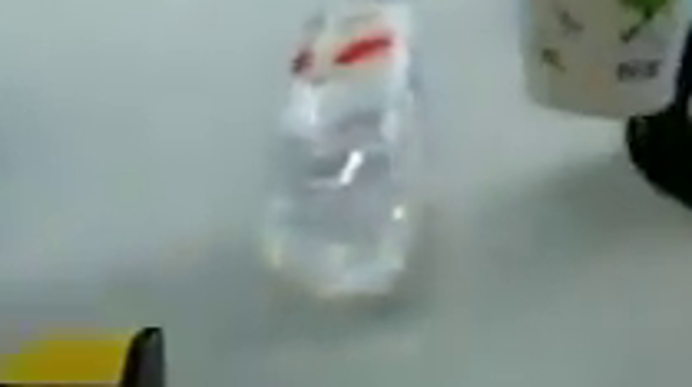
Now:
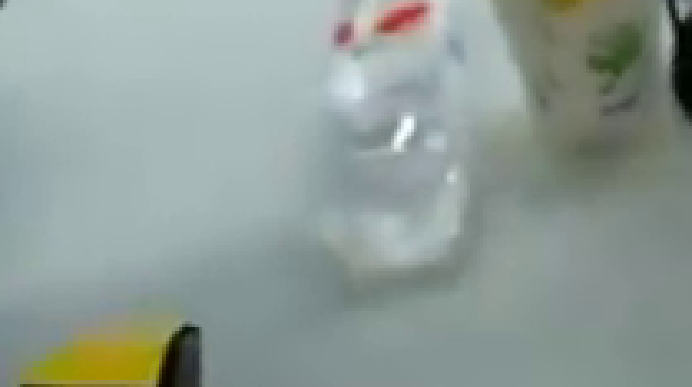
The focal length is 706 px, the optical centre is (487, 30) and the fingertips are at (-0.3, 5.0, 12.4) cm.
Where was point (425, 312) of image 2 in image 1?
[369, 342]
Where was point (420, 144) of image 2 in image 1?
[369, 178]
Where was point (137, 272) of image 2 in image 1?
[84, 273]
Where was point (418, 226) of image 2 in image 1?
[365, 257]
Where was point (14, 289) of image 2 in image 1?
out of view
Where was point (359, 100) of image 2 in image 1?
[314, 127]
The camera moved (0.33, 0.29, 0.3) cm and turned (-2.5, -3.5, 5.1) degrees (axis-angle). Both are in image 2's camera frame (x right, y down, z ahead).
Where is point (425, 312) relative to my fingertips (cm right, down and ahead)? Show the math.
In image 1: (369, 342)
Lens distortion: too large to triangulate
Depth ≈ 22.0 cm
Right of the camera ≈ -2.1 cm
Down from the camera ≈ 9.4 cm
From the fingertips = (right, down, depth) − fingertips = (-2.1, 9.4, 22.0) − (-0.3, 5.0, 12.4) = (-1.8, 4.4, 9.6) cm
Between the fingers? no
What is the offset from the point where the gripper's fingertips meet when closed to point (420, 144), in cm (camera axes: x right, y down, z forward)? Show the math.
In image 1: (369, 178)
Lens distortion: too large to triangulate
Depth ≈ 26.1 cm
Right of the camera = (x − centre x) × depth / focal length = (420 − 487) × 26.1 / 706 = -2.5 cm
Down from the camera = (y − centre y) × depth / focal length = (144 − 30) × 26.1 / 706 = 4.2 cm
From the fingertips = (right, down, depth) − fingertips = (-2.5, 4.2, 26.1) − (-0.3, 5.0, 12.4) = (-2.2, -0.8, 13.7) cm
Between the fingers? no
